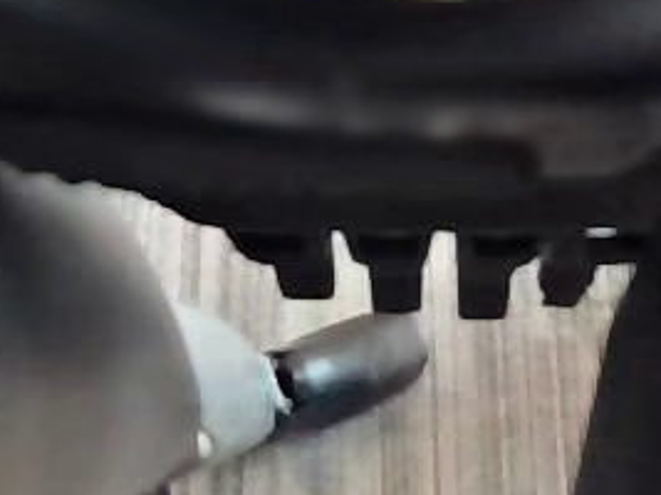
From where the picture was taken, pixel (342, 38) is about 51 millimeters away.
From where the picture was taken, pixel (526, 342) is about 588 millimeters away.
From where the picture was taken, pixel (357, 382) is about 577 millimeters away.
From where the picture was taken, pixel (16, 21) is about 55 millimeters away.
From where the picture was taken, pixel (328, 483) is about 576 millimeters away.
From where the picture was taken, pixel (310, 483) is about 576 millimeters away.
